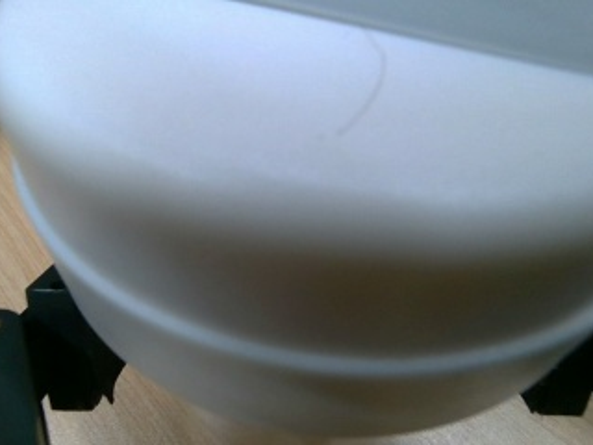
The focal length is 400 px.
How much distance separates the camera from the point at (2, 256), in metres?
0.158 metres

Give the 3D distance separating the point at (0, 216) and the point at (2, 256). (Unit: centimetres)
2.5 centimetres

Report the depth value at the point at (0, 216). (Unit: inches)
6.8 inches

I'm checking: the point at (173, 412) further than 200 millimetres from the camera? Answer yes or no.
no

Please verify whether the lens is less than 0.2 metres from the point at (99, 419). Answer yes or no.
yes

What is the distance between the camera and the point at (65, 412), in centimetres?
11.6 centimetres

